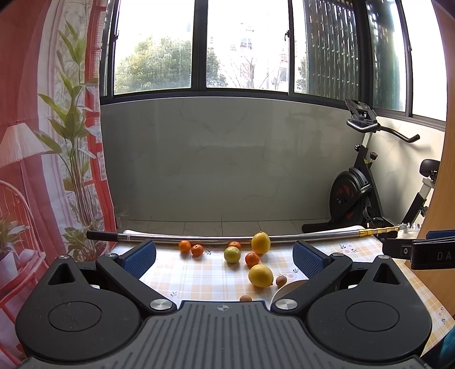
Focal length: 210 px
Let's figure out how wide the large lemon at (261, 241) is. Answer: 58mm
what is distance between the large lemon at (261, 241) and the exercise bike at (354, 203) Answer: 1016mm
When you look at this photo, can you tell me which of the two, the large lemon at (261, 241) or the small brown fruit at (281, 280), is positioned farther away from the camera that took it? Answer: the large lemon
